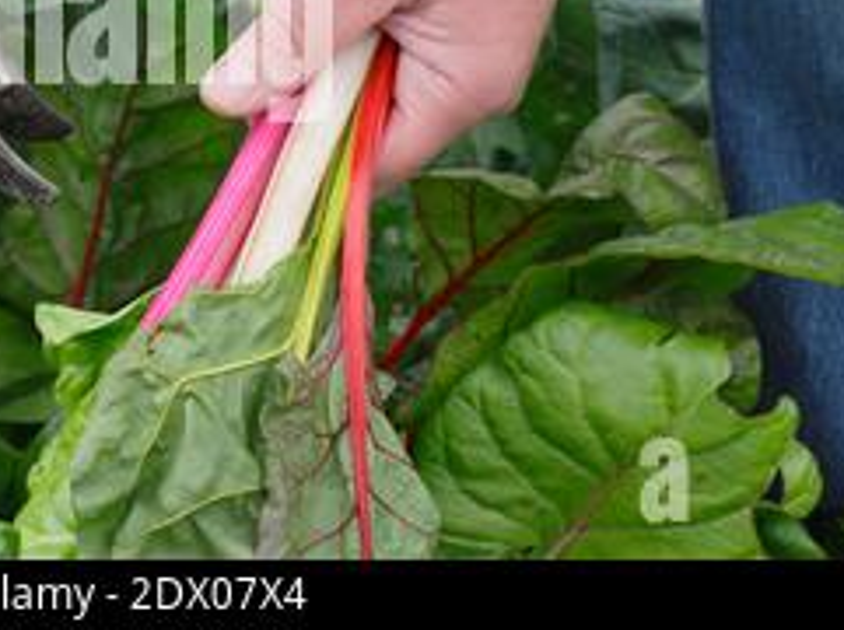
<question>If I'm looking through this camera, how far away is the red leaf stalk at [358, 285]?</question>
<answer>roughly 1.48 meters</answer>
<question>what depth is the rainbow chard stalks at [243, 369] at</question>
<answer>roughly 1.45 meters</answer>
